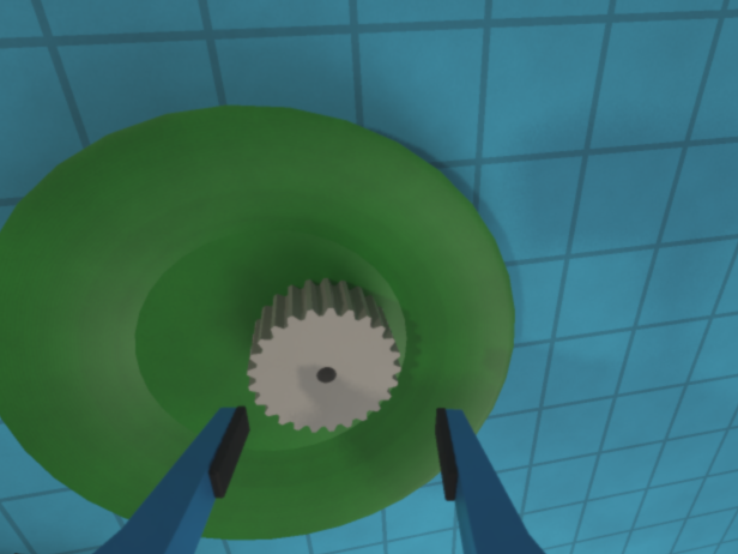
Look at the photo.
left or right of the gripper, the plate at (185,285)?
Left.
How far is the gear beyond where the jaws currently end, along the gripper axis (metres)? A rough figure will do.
0.03 m.
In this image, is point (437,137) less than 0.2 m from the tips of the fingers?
Yes.
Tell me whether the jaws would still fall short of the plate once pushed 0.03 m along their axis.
Yes.
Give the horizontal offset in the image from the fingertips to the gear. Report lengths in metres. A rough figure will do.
0.01 m left.
